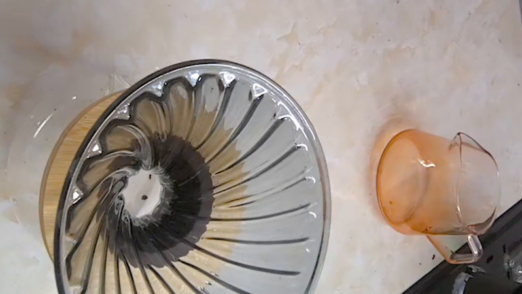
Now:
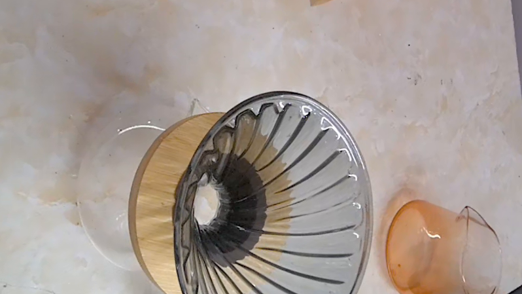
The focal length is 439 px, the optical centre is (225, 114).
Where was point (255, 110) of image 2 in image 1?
[157, 90]
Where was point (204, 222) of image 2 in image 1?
[142, 214]
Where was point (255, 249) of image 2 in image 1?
[201, 241]
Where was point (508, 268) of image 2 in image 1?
[509, 182]
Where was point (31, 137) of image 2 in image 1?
out of view
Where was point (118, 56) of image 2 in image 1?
[39, 25]
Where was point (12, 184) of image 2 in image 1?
out of view
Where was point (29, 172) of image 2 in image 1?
out of view
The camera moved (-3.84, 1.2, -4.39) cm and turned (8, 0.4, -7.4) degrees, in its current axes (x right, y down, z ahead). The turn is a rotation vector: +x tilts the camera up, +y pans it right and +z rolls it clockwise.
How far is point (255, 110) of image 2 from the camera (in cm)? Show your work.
Match in image 1: (157, 90)
Lens distortion: small
Without the rotation = (157, 90) rotated by (-8, -0.4, 7.4) degrees = (154, 142)
Shift in x = 154 - 255 = -101 px
Pixels from centre = 154 - 225 = -71 px
Depth = (focal length * move right - pixels from centre * move ahead) / shift = (439 * (-3.84) - (-71) * (-4.39)) / (-101) = (-1685.76 - 311.69) / (-101) = -1997.45 / (-101) = 19.8 cm
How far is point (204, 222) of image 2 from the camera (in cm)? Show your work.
Match in image 1: (142, 214)
Lens distortion: small, but non-square pixels can throw off triangulation
Depth: about 25.6 cm
